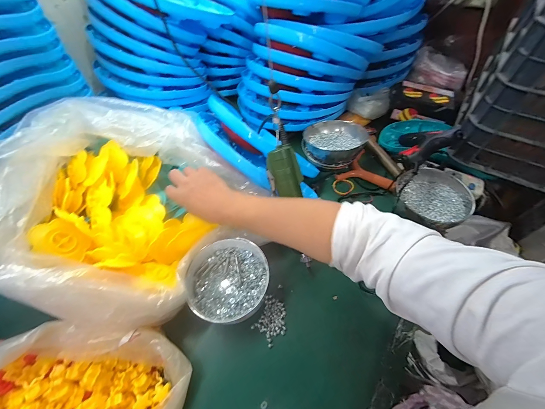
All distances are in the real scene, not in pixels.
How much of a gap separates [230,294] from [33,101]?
1.959 feet

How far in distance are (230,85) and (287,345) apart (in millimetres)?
740

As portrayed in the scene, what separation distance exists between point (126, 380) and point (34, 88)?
60.7 centimetres

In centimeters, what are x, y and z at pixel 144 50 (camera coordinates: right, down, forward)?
(-31.1, -37.3, 57.9)

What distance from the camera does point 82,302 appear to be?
31.2 centimetres

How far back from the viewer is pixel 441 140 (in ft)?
1.683

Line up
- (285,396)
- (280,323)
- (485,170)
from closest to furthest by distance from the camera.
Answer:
(285,396), (280,323), (485,170)

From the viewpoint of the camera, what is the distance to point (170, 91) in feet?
2.062

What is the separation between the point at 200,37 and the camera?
611mm

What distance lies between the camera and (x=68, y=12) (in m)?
0.610

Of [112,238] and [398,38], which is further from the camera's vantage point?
[398,38]

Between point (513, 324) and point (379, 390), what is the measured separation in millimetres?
273

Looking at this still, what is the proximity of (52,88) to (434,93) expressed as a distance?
93.6 cm

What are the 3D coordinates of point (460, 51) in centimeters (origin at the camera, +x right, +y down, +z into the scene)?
(55.3, -45.0, 70.0)

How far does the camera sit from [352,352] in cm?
38.7

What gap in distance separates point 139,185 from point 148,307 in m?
0.243

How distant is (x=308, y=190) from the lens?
55.3 centimetres

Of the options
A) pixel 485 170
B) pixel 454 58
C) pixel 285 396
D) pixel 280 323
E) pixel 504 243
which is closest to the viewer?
pixel 285 396

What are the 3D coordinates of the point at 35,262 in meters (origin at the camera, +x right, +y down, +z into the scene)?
(-0.307, 0.076, 0.309)

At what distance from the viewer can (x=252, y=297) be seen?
42.0 cm

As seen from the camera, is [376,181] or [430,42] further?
[430,42]

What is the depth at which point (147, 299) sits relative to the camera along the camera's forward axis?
13.45 inches

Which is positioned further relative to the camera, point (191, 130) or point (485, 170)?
point (485, 170)
